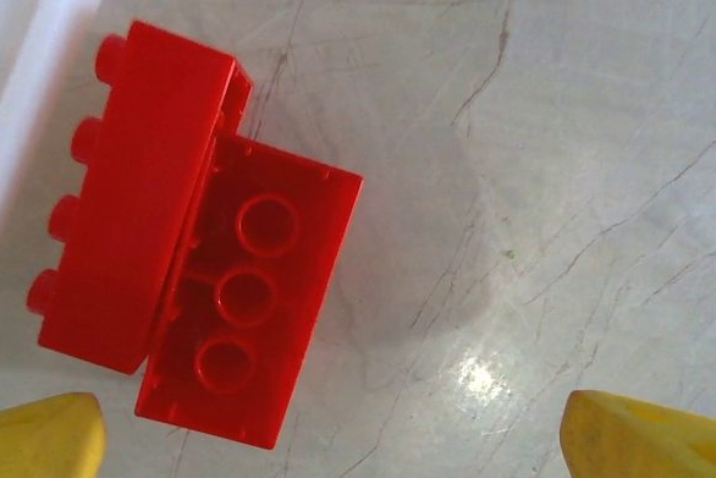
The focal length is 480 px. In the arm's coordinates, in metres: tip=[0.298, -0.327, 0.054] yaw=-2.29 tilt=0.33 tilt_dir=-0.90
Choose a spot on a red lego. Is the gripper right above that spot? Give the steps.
Red lego: at (203, 232)
Spot straight below the gripper: (322, 353)
Offset right in the picture ≈ -0.025 m
Offset up in the picture ≈ 0.035 m
Picture right, in the arm's axes = (cos(yaw), sin(yaw)) = (cos(-2.29), sin(-2.29)) = (-0.659, -0.752)
Picture up, in the arm's axes = (-sin(yaw), cos(yaw)) = (0.752, -0.659)
Move = offset right * picture right + offset up * picture up = -0.025 * (-0.659, -0.752) + 0.035 * (0.752, -0.659) = (0.043, -0.004) m
Target = tip + move = (0.298, -0.327) + (0.043, -0.004) = (0.341, -0.331) m
Distance to move = sqrt(0.043^2 + (-0.004)^2) = 0.043 m
Lined up (within 0.02 m)? 0.043 >= 0.02, so no
